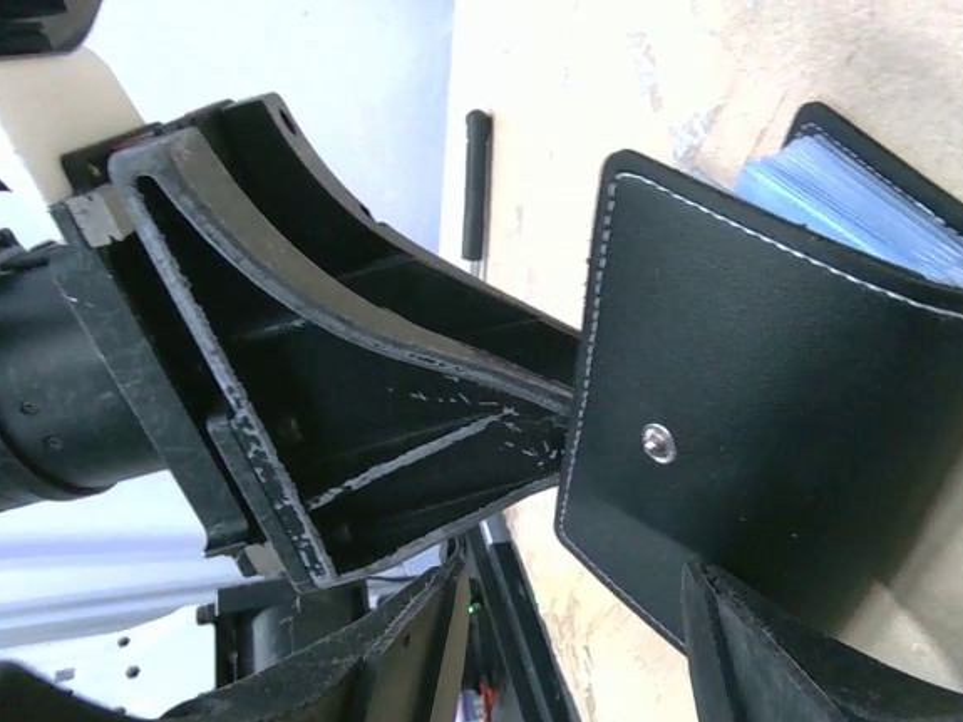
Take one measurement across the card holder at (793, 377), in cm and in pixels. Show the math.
Physical size: about 11.0 cm
Edges: (596, 574), (894, 157)
Size in pixels = sqrt((894 - 596)^2 + (574 - 157)^2) = 513 px
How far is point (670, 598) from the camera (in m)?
0.161
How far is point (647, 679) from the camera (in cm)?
26.0
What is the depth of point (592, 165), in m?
0.276
